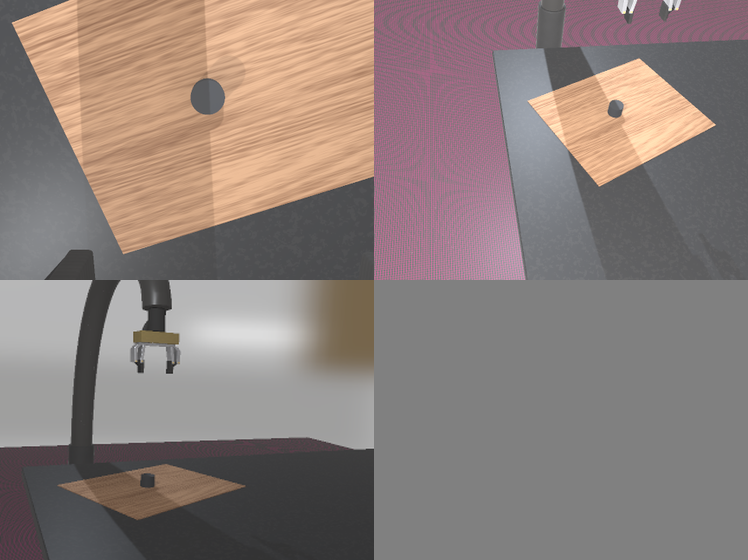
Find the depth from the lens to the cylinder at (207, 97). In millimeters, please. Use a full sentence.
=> The z-distance from the camera to the cylinder at (207, 97) is 332 millimetres.
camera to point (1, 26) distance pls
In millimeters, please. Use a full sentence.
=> The estimated depth of point (1, 26) from the camera is 353 millimetres.
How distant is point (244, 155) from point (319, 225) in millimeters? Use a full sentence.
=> distance from point (319, 225) to point (244, 155) is roughly 141 millimetres
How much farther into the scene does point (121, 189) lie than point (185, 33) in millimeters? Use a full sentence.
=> The distance from the camera to point (121, 189) exceeds that to point (185, 33) by 53 millimetres.
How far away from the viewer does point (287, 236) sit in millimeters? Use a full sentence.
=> Relative to the camera, point (287, 236) sits at a depth of 405 millimetres.
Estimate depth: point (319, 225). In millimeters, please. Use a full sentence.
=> Along the camera's viewing axis, point (319, 225) is 399 millimetres out.
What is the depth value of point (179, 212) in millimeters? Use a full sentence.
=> The range from the camera to point (179, 212) is 401 millimetres.
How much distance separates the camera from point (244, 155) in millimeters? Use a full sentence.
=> The camera is separated from point (244, 155) by 377 millimetres.
